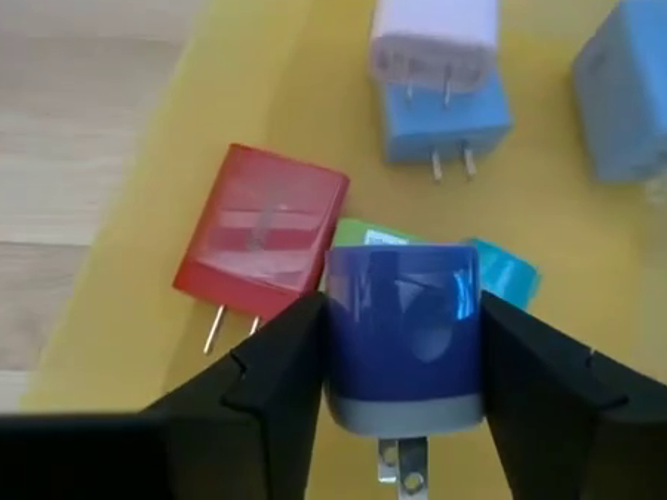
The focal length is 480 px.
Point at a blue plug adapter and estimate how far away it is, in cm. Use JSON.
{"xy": [402, 327], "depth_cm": 8.5}
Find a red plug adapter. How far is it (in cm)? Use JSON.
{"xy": [263, 241], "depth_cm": 15.8}
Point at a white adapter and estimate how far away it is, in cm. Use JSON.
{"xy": [436, 18], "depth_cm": 15.2}
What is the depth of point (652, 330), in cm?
18.5
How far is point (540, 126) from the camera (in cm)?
20.6
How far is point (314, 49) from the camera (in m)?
0.21
